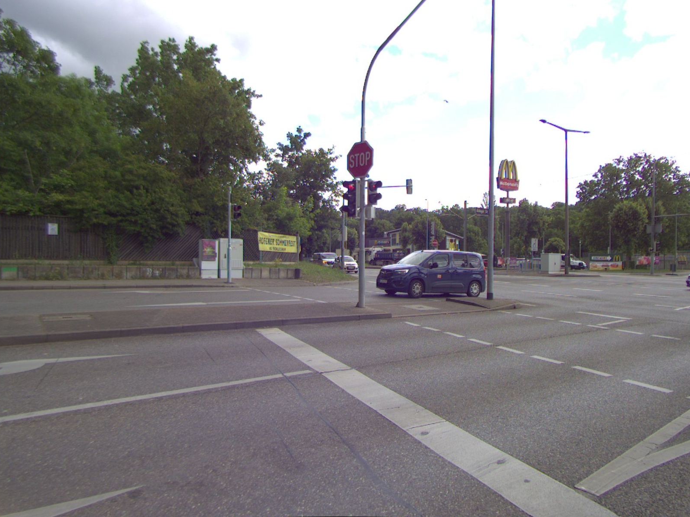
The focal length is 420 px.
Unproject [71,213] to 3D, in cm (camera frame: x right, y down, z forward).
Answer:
(-1110, -174, 1717)

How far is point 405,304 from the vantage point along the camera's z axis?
12.1 meters

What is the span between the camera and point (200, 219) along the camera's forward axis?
20096 millimetres

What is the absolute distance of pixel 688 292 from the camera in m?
17.0

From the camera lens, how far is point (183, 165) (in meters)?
22.2

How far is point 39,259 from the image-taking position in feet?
53.7

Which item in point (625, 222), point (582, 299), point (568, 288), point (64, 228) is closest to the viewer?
point (582, 299)

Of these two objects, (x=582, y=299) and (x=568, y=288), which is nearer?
(x=582, y=299)

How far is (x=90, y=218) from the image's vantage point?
16.7 meters

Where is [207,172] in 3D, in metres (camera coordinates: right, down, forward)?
(-7.28, -4.38, 22.40)

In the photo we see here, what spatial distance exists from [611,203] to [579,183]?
5.68 meters

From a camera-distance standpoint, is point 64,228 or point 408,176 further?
point 408,176

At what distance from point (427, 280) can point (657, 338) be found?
8043 mm

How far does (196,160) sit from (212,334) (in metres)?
16.5

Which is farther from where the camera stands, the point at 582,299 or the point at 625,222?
the point at 625,222

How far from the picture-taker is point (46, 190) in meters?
17.3

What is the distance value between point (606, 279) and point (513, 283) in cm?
715

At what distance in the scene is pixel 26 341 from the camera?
6.23 metres

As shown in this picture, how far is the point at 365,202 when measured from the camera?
10756 millimetres

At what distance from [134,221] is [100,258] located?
6.62ft

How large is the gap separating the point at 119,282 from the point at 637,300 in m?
18.3

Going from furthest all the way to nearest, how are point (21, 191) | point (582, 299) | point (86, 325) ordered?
point (21, 191) → point (582, 299) → point (86, 325)

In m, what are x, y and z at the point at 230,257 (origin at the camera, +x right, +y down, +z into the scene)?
(-5.40, -0.02, 19.95)
